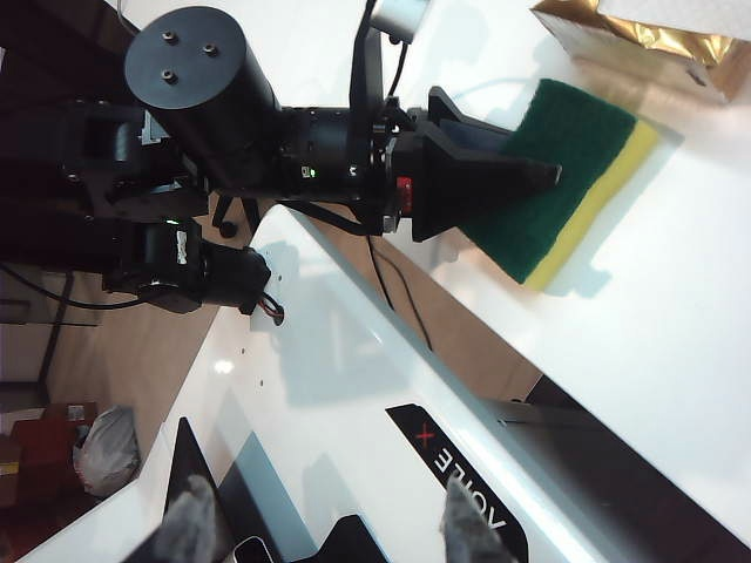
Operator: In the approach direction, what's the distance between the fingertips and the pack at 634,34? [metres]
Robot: 0.200
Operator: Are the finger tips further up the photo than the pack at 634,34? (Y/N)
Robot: N.
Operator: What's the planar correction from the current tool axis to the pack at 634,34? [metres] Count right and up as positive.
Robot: (0.117, 0.050)
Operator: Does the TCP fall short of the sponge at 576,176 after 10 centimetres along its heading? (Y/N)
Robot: Y.
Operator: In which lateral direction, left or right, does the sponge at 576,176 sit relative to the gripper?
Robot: right
